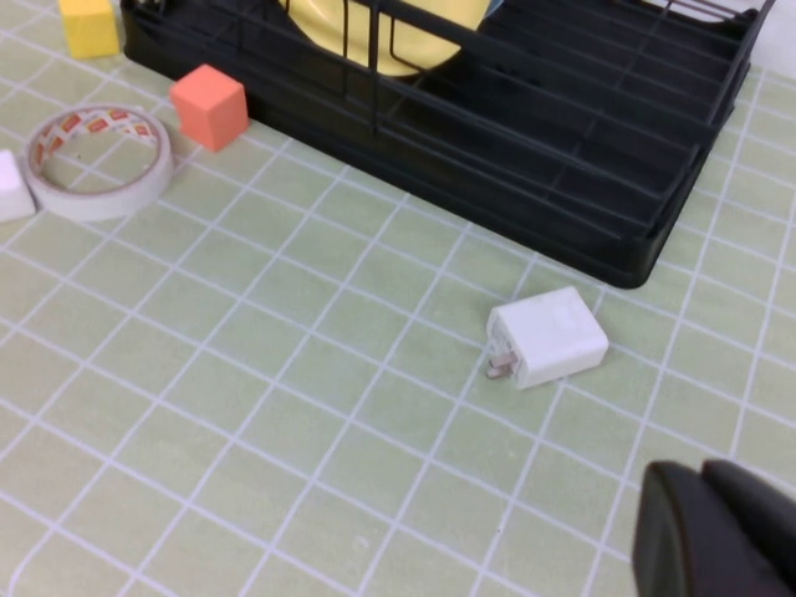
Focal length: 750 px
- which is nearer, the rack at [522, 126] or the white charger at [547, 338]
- the white charger
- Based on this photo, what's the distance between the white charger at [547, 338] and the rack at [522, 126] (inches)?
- approx. 7.5 in
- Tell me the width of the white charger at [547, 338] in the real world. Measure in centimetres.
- approx. 6.8 cm
